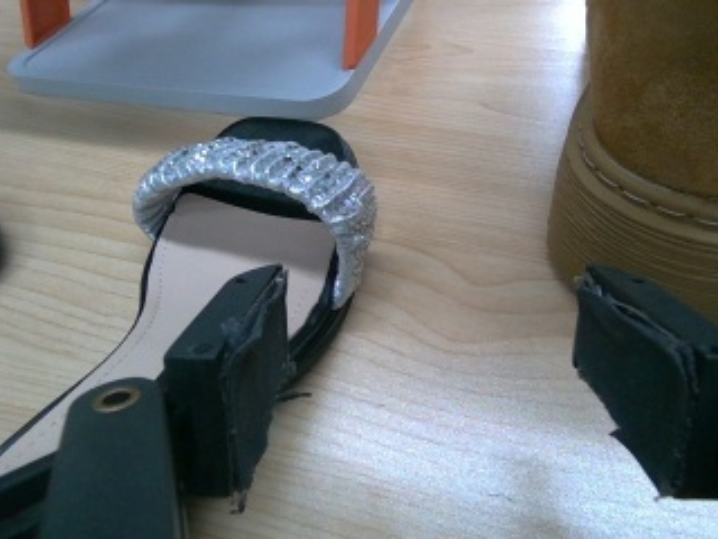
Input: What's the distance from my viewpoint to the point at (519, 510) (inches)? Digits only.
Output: 5.2
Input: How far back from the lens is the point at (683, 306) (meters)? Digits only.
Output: 0.077
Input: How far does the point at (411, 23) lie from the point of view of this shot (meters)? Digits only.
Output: 0.304
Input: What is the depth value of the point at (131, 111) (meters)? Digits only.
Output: 0.292
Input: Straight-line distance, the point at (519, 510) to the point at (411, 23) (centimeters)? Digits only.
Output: 28.1
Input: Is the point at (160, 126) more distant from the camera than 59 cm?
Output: no
